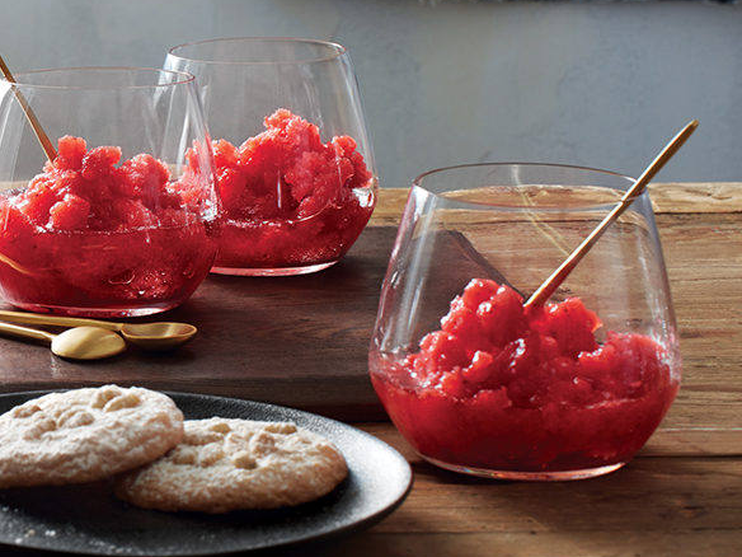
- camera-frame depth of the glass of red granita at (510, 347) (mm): 511
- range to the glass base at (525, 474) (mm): 521
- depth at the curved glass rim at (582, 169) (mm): 553
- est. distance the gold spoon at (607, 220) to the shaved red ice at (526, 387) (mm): 59
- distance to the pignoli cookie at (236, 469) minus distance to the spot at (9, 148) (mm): -193
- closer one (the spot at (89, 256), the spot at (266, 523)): spot at (266, 523)
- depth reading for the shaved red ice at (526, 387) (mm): 507
